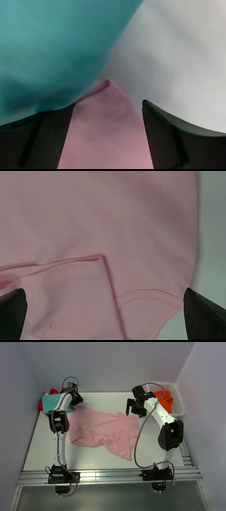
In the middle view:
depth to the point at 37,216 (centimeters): 29
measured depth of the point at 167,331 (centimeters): 33
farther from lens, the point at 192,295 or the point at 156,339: point at 156,339
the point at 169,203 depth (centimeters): 26
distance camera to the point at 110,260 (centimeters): 30
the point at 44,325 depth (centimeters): 35
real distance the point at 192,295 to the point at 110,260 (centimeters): 17
